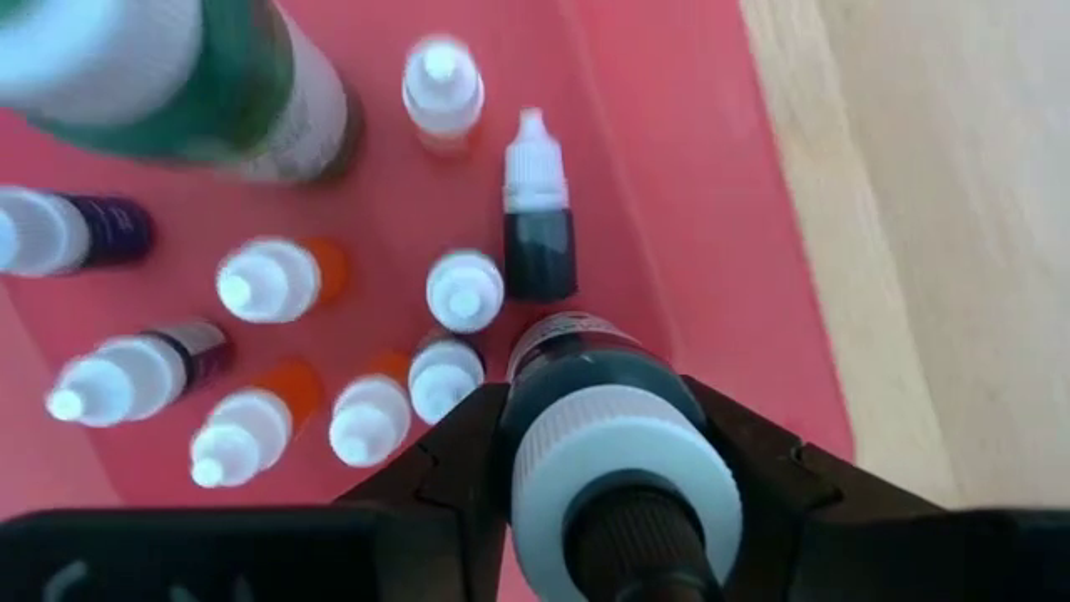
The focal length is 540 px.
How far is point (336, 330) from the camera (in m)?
0.151
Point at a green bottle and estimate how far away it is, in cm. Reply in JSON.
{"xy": [191, 82], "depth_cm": 6.7}
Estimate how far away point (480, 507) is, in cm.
6.9
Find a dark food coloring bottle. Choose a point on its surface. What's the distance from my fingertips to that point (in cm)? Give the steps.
Where the fingertips would meet: pixel (590, 395), depth ≈ 10.9 cm
Dark food coloring bottle: pixel (69, 233), depth ≈ 11.2 cm
Forward = object depth - fingertip depth = 11.2 - 10.9 = 0.3 cm
Right of the fingertips ≈ -10.9 cm
Down from the fingertips ≈ -3.3 cm
Total distance = sqrt(forward^2 + right^2 + down^2) = sqrt(0.3^2 + (-10.9)^2 + (-3.3)^2) = 11.4 cm
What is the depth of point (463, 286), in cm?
11.8
